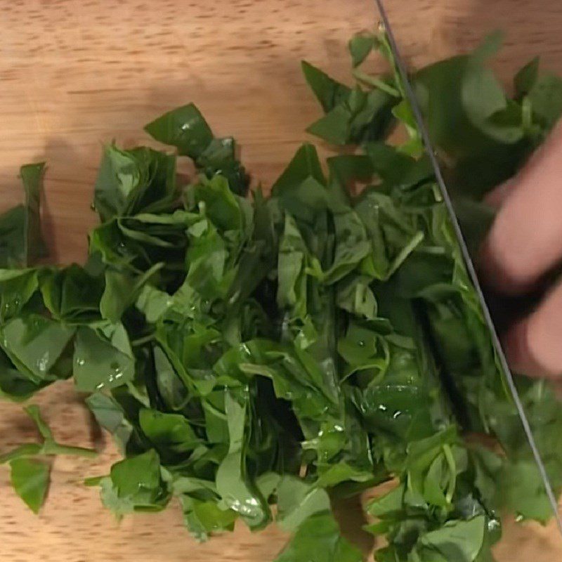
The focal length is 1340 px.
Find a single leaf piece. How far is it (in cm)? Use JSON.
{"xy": [102, 358], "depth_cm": 32.6}
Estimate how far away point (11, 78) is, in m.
0.370
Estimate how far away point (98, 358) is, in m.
0.326
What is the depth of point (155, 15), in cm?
37.4
